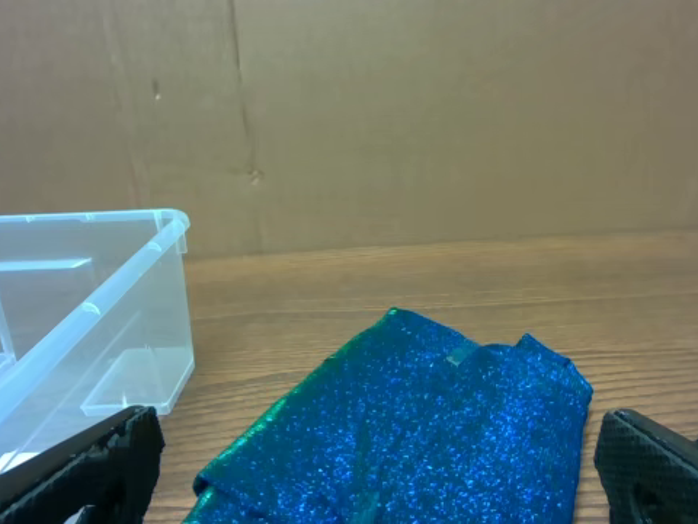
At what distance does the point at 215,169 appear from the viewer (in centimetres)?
60.6

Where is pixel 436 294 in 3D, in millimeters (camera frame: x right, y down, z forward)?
(98, 36, 516)

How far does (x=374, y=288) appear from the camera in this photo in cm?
53.7

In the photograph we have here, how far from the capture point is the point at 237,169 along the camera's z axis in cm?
60.7

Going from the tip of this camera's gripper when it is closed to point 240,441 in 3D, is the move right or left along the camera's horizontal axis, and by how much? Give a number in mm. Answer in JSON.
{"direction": "left", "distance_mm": 70}

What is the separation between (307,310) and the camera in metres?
0.504

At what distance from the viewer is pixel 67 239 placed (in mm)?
406

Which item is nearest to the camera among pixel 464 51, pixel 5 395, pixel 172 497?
pixel 5 395

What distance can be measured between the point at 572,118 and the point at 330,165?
316mm

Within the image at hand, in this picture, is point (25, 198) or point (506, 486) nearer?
point (506, 486)

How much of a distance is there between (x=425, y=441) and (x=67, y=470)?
0.239 metres

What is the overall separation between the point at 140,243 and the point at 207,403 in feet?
0.470

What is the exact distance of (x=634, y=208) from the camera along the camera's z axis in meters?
0.634

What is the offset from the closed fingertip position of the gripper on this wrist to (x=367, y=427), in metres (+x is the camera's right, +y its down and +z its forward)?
(0.006, 0.069, 0.200)

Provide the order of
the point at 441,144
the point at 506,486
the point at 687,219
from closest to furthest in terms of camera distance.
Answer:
the point at 506,486, the point at 441,144, the point at 687,219

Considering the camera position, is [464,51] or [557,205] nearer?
[464,51]

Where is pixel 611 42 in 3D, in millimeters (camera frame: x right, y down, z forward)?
(321, -267, 551)

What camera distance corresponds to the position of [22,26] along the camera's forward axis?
53.8cm

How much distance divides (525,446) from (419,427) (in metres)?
0.063

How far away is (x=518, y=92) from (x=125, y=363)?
519 mm

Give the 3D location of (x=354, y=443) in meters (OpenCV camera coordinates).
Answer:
(0.003, 0.109, 0.285)

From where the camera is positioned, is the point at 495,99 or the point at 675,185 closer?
the point at 495,99

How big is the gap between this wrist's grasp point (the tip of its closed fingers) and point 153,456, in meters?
0.045

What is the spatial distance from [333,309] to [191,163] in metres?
0.269

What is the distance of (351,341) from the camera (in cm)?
38.5

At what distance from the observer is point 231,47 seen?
1.806 ft

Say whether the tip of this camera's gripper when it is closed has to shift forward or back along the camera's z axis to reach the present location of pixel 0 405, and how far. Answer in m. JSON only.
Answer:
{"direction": "forward", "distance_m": 0.113}
